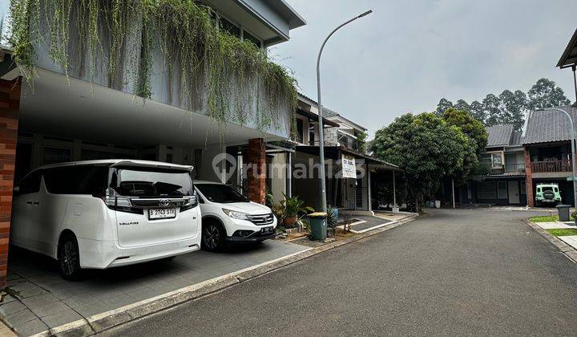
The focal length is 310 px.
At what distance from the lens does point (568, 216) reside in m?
14.0

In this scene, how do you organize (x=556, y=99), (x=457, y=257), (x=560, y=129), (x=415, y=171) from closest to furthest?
1. (x=457, y=257)
2. (x=415, y=171)
3. (x=560, y=129)
4. (x=556, y=99)

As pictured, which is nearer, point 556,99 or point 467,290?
point 467,290

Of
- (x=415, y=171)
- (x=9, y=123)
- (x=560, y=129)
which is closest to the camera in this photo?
(x=9, y=123)

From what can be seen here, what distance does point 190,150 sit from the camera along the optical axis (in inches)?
424

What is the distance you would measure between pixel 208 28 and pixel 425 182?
17181mm

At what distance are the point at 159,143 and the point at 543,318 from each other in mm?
9606

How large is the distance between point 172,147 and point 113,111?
4.49m

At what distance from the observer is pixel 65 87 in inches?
182

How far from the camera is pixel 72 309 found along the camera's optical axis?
3.81m

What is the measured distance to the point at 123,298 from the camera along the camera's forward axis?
4238 millimetres

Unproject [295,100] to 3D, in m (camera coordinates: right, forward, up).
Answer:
(0.20, 8.85, 1.96)

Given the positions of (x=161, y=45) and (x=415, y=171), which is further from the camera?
(x=415, y=171)

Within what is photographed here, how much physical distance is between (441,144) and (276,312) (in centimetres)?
1744

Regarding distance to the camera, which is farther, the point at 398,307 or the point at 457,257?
the point at 457,257

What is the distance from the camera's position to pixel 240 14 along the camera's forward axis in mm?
8930

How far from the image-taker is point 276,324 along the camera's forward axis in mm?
3615

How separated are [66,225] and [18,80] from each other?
212 centimetres

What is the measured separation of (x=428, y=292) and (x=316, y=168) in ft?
43.0

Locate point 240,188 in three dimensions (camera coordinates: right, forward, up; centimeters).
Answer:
(-178, 1123, -75)

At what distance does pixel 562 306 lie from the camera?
13.7 ft

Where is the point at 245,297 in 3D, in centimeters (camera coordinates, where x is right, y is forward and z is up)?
(-64, 455, -191)

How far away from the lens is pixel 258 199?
938cm
